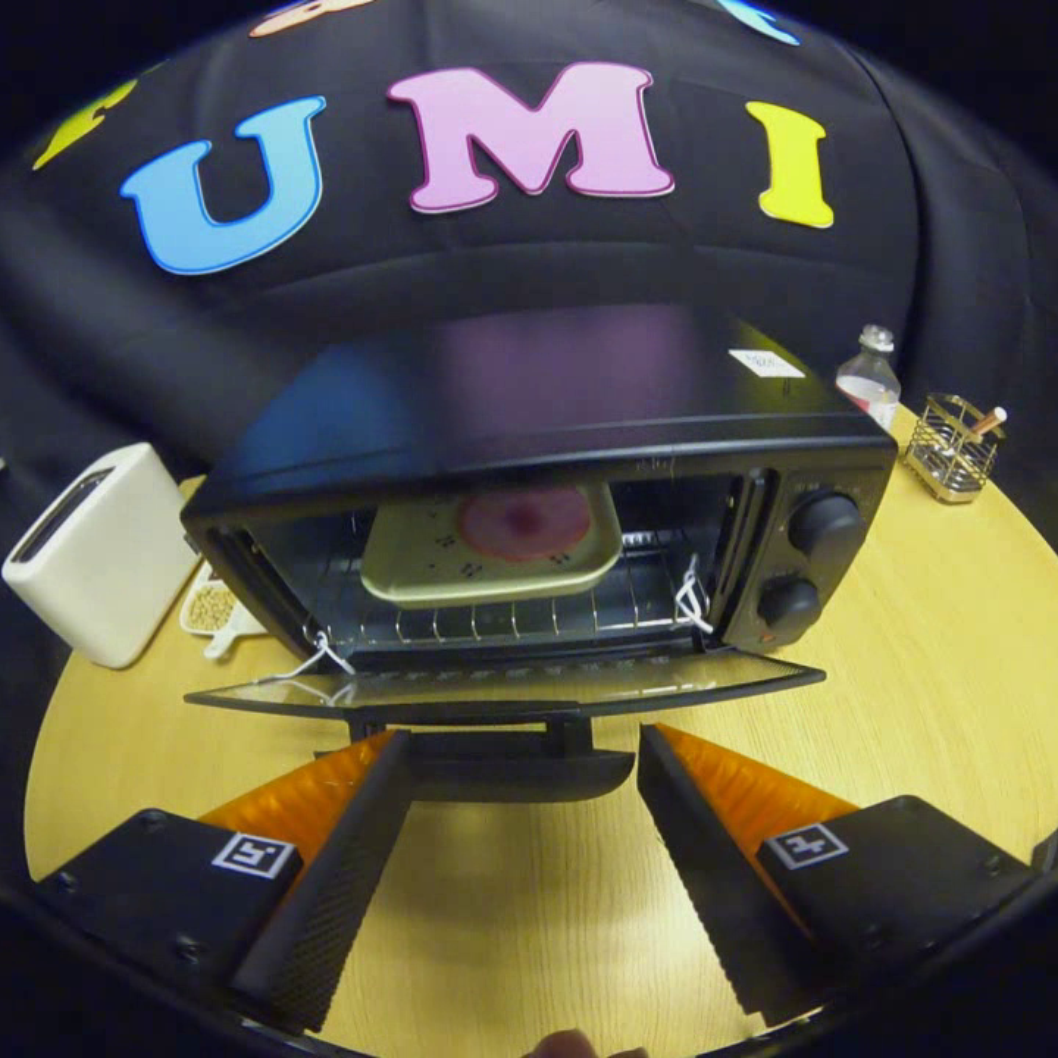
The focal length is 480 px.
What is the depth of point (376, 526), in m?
0.34
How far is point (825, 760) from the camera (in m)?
0.23
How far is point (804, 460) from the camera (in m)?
0.17
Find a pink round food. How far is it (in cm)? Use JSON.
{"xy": [528, 517], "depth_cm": 33.0}
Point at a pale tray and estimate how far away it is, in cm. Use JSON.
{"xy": [425, 566], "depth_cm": 31.0}
